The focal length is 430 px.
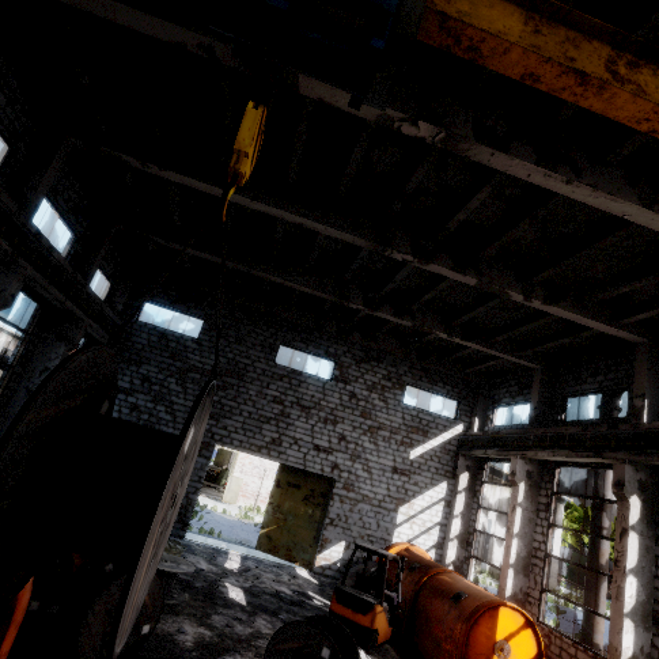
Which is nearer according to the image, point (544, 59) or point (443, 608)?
point (544, 59)

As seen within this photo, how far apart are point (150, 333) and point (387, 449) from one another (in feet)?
39.1

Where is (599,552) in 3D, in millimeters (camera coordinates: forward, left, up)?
(14212, -8680, -7211)

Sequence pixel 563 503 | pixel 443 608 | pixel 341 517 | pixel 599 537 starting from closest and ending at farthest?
pixel 443 608, pixel 599 537, pixel 341 517, pixel 563 503

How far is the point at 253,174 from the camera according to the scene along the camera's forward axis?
11688mm

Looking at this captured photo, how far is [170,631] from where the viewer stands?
9.13 metres

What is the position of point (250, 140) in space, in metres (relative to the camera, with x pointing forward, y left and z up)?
(3.15, 0.57, 1.36)

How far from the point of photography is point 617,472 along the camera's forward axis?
1206 cm

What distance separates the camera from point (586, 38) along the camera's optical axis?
4.49 m

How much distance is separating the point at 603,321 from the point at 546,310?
1.64m

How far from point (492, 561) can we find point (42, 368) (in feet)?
125

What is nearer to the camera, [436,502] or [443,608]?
[443,608]

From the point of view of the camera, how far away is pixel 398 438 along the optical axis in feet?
66.5

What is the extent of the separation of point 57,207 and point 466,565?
67.2 feet

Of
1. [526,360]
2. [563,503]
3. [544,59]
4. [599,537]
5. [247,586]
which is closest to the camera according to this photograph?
[544,59]

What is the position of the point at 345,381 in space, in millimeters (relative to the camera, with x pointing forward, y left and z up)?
(20428, -733, -2475)

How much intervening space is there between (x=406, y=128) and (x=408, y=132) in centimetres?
10

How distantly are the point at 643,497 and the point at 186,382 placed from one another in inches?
643

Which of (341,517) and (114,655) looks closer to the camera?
(114,655)

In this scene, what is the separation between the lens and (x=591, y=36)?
4508 mm

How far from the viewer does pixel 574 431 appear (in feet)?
46.2

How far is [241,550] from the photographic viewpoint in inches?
790

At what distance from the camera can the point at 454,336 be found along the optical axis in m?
17.0
